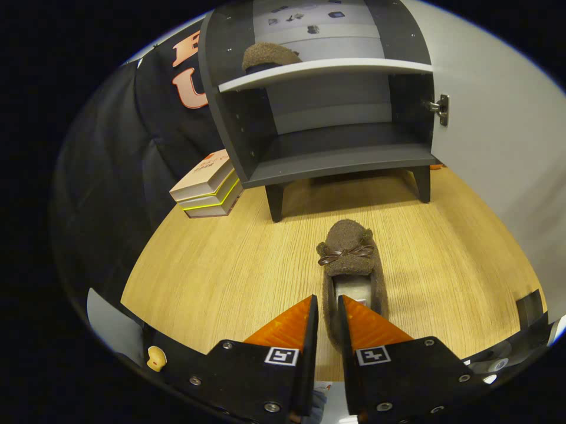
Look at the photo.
Is the surface at column 408, row 189 more in the foreground than the light wooden floor at column 220, row 277? True or false?
false

How far does the camera sit from the metal hinge at column 439, row 108? I need it in cm. Digits only.
18.2

Is the surface at column 222, row 105 in front of the surface at column 375, row 211, as seen from the camera? True or false?
true

Find the distance between the surface at column 233, row 169 and the camera. I need it in cm. Digits only.
52.6

Depth of the surface at column 283, row 117 from the viewer? I need it in cm. Digits only.
50.5

I want to know how far the surface at column 196, row 174 is from the camera. I need it in cm. Digits only.
51.1

